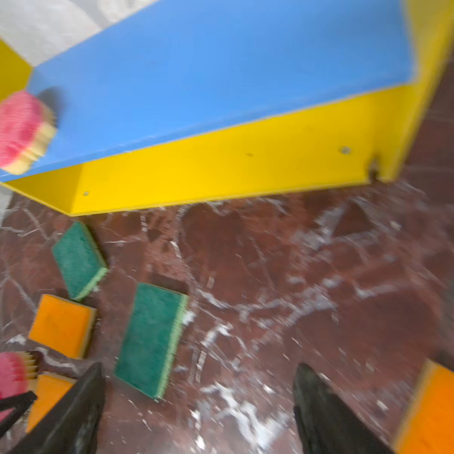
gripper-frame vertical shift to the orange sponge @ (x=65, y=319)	21.1 cm down
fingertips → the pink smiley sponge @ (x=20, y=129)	34.2 cm
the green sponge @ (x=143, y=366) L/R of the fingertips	Left
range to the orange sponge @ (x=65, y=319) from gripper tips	37.6 cm
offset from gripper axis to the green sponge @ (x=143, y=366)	6.2 cm left, 19.6 cm down
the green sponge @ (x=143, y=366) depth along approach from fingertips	14.9 cm
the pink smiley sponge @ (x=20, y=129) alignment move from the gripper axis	20.8 cm left, 4.8 cm up
